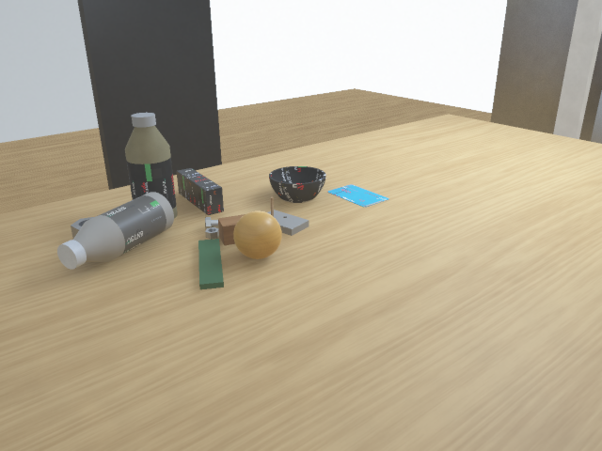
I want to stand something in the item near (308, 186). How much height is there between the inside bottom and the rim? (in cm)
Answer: 3.0
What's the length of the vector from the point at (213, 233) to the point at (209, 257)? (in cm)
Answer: 6.7
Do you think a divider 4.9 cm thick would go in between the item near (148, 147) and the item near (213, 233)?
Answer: Yes
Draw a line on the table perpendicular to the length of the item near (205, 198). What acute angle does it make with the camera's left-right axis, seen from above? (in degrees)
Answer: 33
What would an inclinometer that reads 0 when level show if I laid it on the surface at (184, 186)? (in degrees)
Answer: 90
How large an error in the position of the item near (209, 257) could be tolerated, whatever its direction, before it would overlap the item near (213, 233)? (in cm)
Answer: 1.5
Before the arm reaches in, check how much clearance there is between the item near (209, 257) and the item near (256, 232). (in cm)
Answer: 2.2
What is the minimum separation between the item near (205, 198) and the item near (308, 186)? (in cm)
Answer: 7.8
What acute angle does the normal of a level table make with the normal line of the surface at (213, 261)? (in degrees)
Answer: 0
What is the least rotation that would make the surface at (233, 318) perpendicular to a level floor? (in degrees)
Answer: 90
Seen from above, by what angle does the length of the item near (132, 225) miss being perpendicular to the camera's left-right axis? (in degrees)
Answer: 28
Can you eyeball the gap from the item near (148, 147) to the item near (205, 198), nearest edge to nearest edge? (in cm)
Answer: 3.1
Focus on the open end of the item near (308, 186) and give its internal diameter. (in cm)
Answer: 8.0
